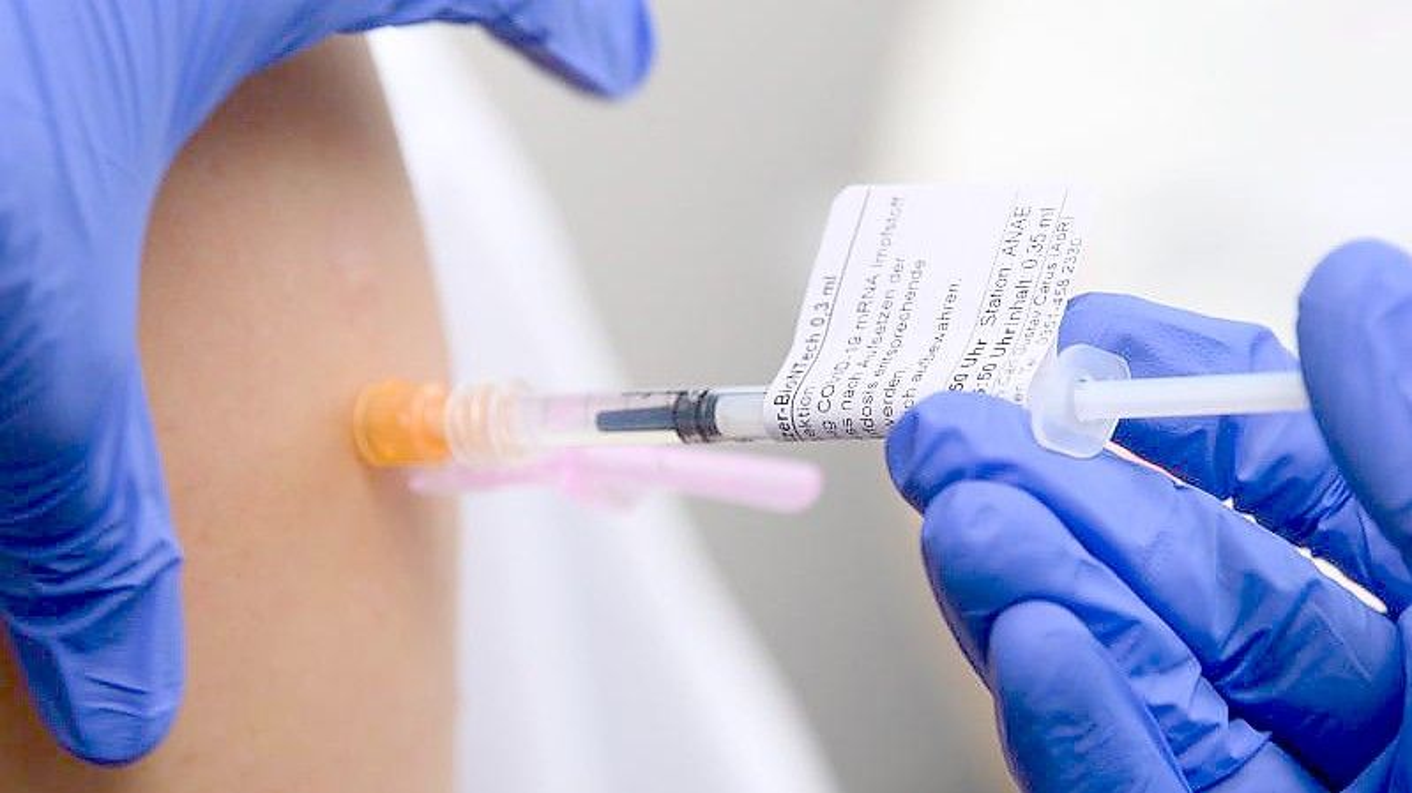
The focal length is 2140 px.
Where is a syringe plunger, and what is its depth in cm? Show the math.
Location: (1112, 398)
Edges: (1027, 401), (1303, 391)
Apparent size = sqrt((1303 - 1027)^2 + (401 - 391)^2) = 276 px
True size: about 3.1 cm
Depth = focal length * true size / apparent size = 2140 * 3.1 / 276 = 24.0 cm
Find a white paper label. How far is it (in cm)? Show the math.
Location: (925, 302)
Edges: (766, 408), (1087, 196)
Apparent size = sqrt((1087 - 766)^2 + (408 - 196)^2) = 385 px
True size: about 4.5 cm
Depth = focal length * true size / apparent size = 2140 * 4.5 / 385 = 25.0 cm
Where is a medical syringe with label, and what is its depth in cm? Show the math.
Location: (736, 415)
Edges: (354, 422), (1301, 394)
Apparent size = sqrt((1301 - 354)^2 + (422 - 394)^2) = 947 px
True size: about 12.5 cm
Depth = focal length * true size / apparent size = 2140 * 12.5 / 947 = 28.2 cm
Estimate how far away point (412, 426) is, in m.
0.281
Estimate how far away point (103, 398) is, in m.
0.248
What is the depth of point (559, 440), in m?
0.292
